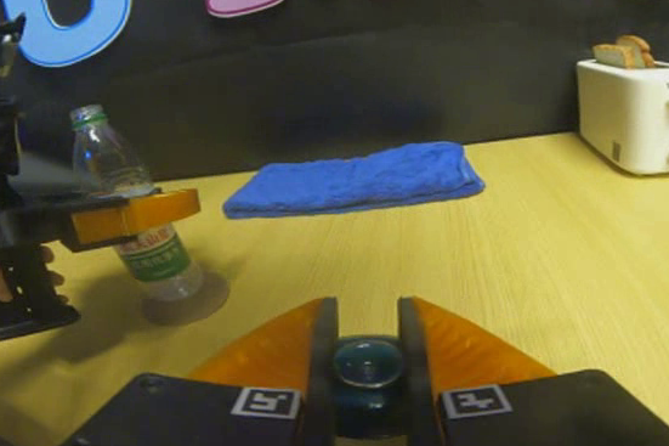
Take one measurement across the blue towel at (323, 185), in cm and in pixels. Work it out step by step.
True span ≈ 33.9 cm
Endpoints: (229, 198), (470, 166)
Span in pixels = sqrt((470 - 229)^2 + (198 - 166)^2) = 243 px
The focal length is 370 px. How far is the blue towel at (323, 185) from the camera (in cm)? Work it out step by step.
Depth = focal length * true span / span in pixels = 370 * 33.9 / 243 = 51.6 cm
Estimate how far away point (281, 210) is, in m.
0.476
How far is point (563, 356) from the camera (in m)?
0.194
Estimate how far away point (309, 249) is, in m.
0.394
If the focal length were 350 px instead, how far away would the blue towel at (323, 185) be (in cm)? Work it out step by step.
Depth = focal length * true span / span in pixels = 350 * 33.9 / 243 = 48.8 cm
